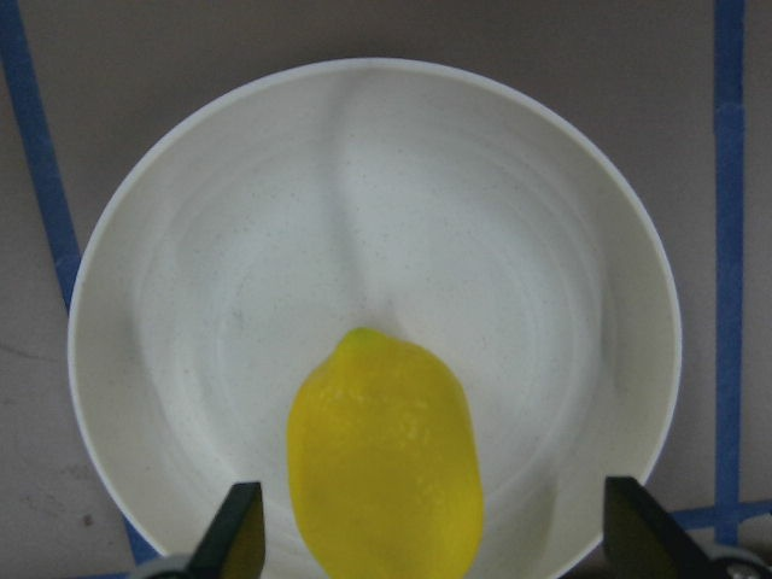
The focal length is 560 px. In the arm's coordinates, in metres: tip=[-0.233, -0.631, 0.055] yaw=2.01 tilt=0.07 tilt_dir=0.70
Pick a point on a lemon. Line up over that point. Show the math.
Lemon: pixel (387, 489)
Spot straight below the gripper: (429, 491)
Error right in the image ≈ -0.013 m
Error up in the image ≈ 0.004 m
Image right, in the arm's axes = (cos(yaw), sin(yaw)) = (cos(2.01), sin(2.01)) = (-0.425, 0.905)
Image up, in the arm's axes = (-sin(yaw), cos(yaw)) = (-0.905, -0.425)
Move = error right × image right + error up × image up = -0.013 × (-0.425, 0.905) + 0.004 × (-0.905, -0.425) = (0.002, -0.013) m
New position = tip + move = (-0.233, -0.631) + (0.002, -0.013) = (-0.231, -0.644) m
Distance to move = √(0.002² + (-0.013)²) = 0.013 m
Lined up before moving (within 0.02 m)? 0.013 < 0.02, so yes
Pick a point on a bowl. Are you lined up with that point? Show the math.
Bowl: pixel (408, 199)
Spot straight below the gripper: (429, 491)
Error right in the image ≈ -0.002 m
Error up in the image ≈ 0.082 m
Image right, in the arm's axes = (cos(yaw), sin(yaw)) = (cos(2.01), sin(2.01)) = (-0.425, 0.905)
Image up, in the arm's axes = (-sin(yaw), cos(yaw)) = (-0.905, -0.425)
Move = error right × image right + error up × image up = -0.002 × (-0.425, 0.905) + 0.082 × (-0.905, -0.425) = (-0.073, -0.037) m
New position = tip + move = (-0.233, -0.631) + (-0.073, -0.037) = (-0.306, -0.668) m
Distance to move = √((-0.073)² + (-0.037)²) = 0.082 m
Lined up (within 0.02 m)? 0.082 ≥ 0.02, so no
